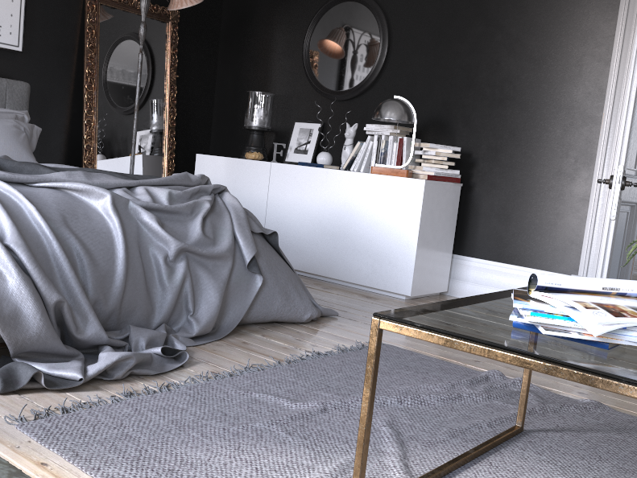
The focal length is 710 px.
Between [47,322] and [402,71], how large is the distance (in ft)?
13.1

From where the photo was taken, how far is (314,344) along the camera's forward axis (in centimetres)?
366

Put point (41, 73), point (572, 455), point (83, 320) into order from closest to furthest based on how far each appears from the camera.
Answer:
point (572, 455)
point (83, 320)
point (41, 73)

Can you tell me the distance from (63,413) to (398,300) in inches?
124

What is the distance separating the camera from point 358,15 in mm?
6126

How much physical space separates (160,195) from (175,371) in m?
1.11

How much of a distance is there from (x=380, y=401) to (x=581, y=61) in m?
3.31

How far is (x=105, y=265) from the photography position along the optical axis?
3147mm

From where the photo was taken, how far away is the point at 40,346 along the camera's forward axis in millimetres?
2721

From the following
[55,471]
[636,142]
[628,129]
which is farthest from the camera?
[636,142]

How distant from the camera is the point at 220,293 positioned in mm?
3571

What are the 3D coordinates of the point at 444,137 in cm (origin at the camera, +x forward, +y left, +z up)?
(567, -100, 81)

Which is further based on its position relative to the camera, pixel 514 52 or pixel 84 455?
pixel 514 52

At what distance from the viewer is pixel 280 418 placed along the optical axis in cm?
250

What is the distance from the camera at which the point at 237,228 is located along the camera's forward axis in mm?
3827

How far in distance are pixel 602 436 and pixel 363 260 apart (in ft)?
9.25

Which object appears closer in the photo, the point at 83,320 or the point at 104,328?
the point at 83,320

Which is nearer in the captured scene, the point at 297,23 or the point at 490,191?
the point at 490,191

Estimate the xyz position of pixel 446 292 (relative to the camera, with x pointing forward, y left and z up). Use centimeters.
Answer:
(563, -101, -42)

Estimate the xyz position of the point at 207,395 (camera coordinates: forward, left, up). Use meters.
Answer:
(2.68, 0.42, -0.59)

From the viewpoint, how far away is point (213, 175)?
6360mm

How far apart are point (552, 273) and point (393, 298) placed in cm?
115

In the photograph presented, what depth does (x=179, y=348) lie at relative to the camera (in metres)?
3.21
